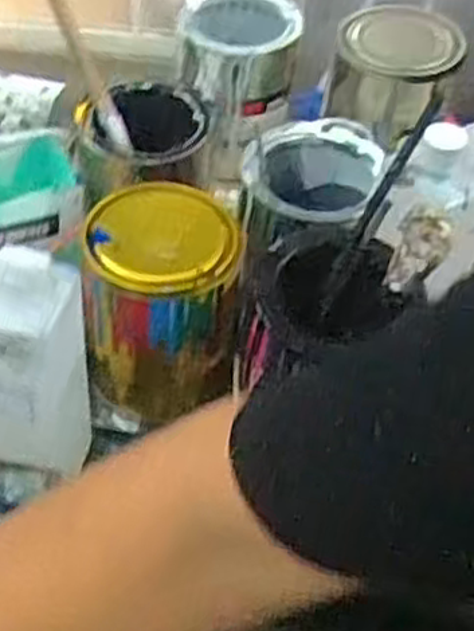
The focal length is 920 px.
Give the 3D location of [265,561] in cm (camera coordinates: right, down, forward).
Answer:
(1.0, 9.0, 33.9)

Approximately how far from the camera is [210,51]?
757 mm

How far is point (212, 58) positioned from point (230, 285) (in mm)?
258

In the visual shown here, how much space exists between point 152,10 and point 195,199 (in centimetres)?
182.1

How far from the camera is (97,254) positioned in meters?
0.593

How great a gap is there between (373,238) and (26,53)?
193.9 cm

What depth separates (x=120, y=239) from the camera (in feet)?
1.955

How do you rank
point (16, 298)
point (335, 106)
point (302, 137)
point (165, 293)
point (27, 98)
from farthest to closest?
1. point (27, 98)
2. point (335, 106)
3. point (302, 137)
4. point (165, 293)
5. point (16, 298)

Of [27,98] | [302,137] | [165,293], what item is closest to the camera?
[165,293]

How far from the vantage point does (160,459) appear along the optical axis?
35.1cm

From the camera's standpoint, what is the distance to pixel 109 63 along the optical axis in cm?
225.2

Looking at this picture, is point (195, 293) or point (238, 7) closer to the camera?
point (195, 293)

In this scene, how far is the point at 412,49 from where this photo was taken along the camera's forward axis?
2.688 feet

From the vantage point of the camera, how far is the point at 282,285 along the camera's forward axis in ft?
1.976

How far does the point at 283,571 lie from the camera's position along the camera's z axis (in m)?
0.340

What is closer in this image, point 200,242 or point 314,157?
point 200,242

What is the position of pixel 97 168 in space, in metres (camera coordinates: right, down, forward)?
(-0.104, -0.110, 0.673)

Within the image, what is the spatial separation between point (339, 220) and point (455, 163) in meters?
0.090

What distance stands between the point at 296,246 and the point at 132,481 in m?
0.303

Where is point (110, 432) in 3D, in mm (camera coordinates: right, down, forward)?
(-95, 88, 687)

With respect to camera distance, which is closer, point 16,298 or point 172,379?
point 16,298

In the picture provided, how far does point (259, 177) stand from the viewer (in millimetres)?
672

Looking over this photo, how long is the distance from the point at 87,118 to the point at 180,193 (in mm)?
116
